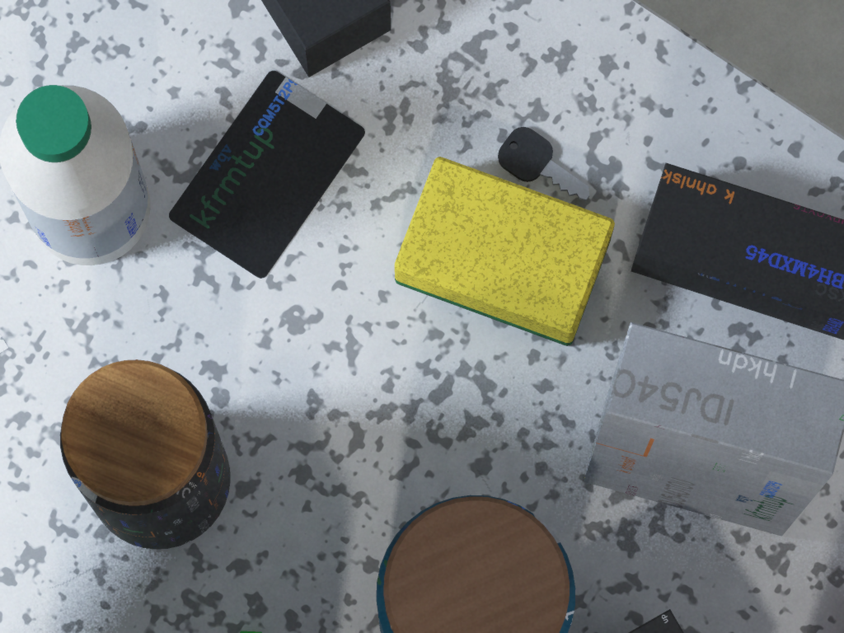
Give the depth of the jar located at (x=145, y=453) relative to the camera.
A: 1.26 m B: 0.71 m
-> A: 1.26 m
Can you tell how far the sponge located at (x=503, y=250) is from the camera?
A: 0.89 m B: 1.39 m
-> B: 1.39 m
I'm wondering how far the key located at (x=536, y=161) is from the jar located at (x=145, y=453).
A: 1.21 m B: 0.26 m C: 0.73 m D: 0.44 m
-> B: 0.26 m
Check: the bottle located at (x=75, y=174) nearer than 2 m to camera?
A: No B: Yes
-> B: Yes
